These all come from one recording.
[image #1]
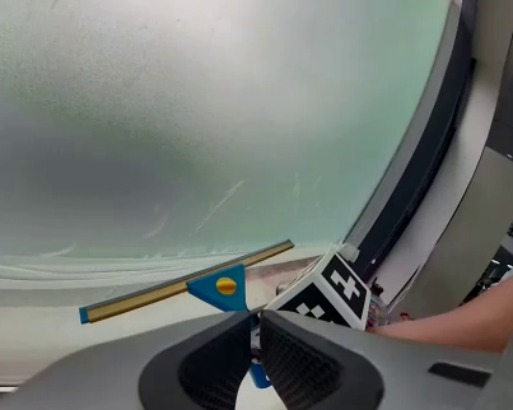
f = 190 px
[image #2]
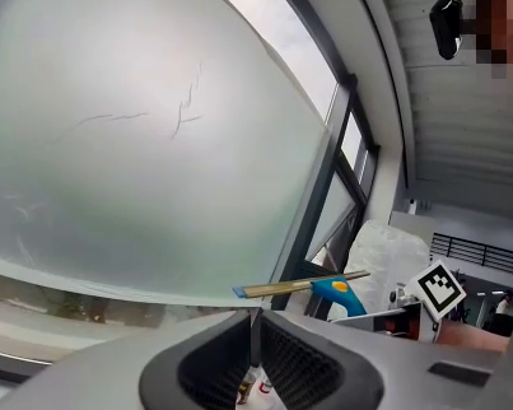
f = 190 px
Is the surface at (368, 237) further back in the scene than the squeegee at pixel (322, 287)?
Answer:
yes
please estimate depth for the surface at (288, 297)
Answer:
1.019 meters
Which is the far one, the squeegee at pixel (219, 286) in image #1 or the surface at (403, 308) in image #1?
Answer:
the surface at (403, 308) in image #1
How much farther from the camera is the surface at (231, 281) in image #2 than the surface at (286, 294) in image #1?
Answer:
0.706 meters
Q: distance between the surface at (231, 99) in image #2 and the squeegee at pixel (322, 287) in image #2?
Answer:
0.729 meters
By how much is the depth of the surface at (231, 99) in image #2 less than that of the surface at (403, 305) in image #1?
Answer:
0.429 meters
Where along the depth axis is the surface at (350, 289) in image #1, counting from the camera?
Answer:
0.152 meters
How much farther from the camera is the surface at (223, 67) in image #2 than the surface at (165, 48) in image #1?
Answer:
0.548 meters
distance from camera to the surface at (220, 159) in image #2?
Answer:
0.728 meters
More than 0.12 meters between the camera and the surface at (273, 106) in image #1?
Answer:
yes
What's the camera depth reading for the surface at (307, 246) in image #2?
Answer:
1.078 meters
